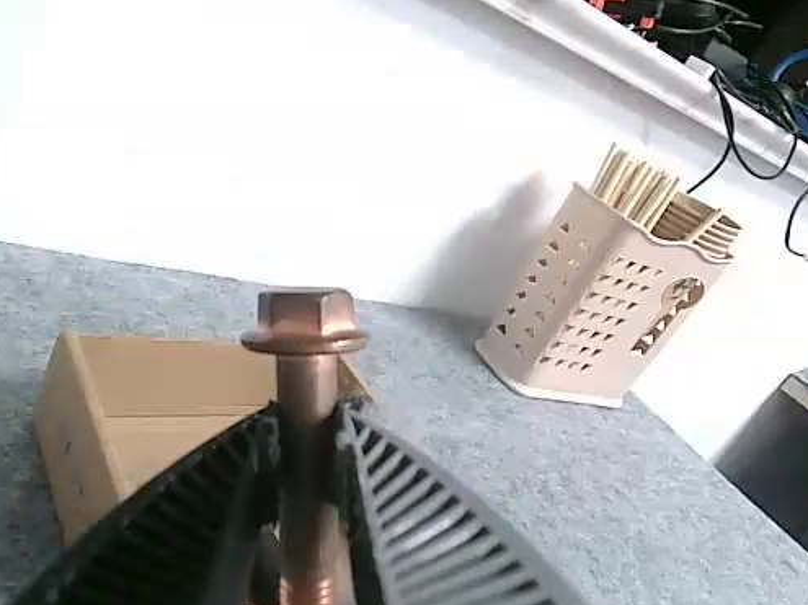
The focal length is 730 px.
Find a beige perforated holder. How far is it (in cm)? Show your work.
Location: (606, 291)
Opposite edges: (544, 397), (647, 232)
Size in pixels = √((647 − 544)² + (397 − 232)²) = 195 px
Real size ≈ 16.5 cm
Distance = focal length × real size / size in pixels = 730 × 16.5 / 195 = 61.8 cm
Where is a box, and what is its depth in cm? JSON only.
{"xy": [128, 401], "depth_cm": 35.5}
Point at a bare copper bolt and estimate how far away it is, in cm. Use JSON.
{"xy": [306, 326], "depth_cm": 11.9}
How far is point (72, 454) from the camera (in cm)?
29.6
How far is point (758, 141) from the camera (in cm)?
70.8
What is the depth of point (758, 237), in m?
0.798
